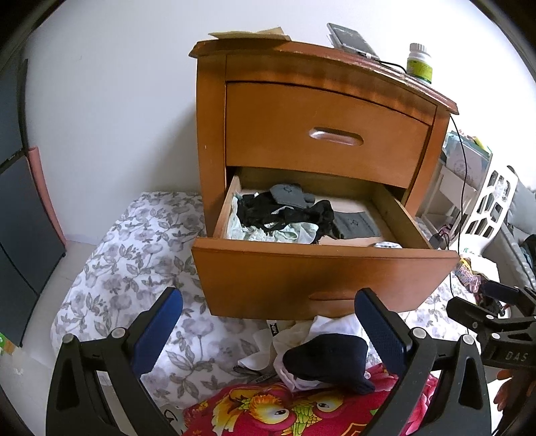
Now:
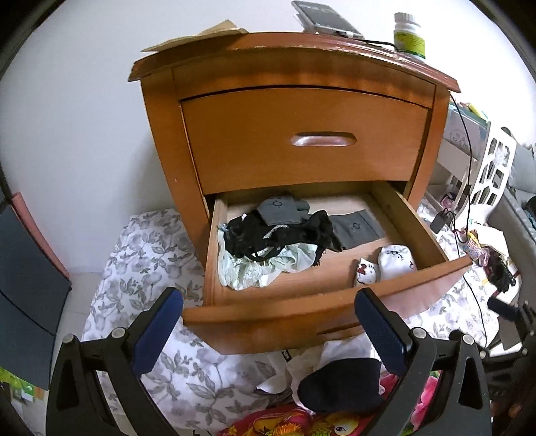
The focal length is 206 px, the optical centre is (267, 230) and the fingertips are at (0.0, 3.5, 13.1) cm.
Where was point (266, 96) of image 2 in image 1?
[295, 92]
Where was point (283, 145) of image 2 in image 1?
[302, 134]
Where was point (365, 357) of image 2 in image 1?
[353, 335]
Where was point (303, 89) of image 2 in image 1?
[325, 92]
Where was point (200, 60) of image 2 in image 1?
[250, 53]
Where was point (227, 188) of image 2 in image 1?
[248, 163]
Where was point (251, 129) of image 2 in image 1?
[278, 116]
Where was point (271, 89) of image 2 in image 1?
[300, 87]
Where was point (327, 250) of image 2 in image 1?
[326, 236]
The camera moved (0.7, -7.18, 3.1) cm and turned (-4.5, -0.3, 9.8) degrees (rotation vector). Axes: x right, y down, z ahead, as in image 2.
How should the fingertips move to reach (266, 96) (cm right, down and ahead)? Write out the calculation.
Match in image 1: (295, 92)
Lens distortion: too large to triangulate
Depth by eye: about 21.4 cm
Right of the camera: about -0.1 cm
Down from the camera: about -16.5 cm
Offset = (right, down, depth) - fingertips = (-0.1, -16.5, 21.4) - (0.0, 3.5, 13.1) = (-0.1, -20.0, 8.3) cm
If I closed now, would that point be between the fingertips? no
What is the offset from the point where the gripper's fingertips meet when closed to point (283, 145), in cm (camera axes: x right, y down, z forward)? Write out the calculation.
Match in image 1: (302, 134)
Lens distortion: too large to triangulate
Depth by eye: about 26.4 cm
Right of the camera: about 2.2 cm
Down from the camera: about -11.7 cm
Offset = (right, down, depth) - fingertips = (2.2, -11.7, 26.4) - (0.0, 3.5, 13.1) = (2.2, -15.2, 13.3) cm
If I closed now, would that point be between the fingertips? no
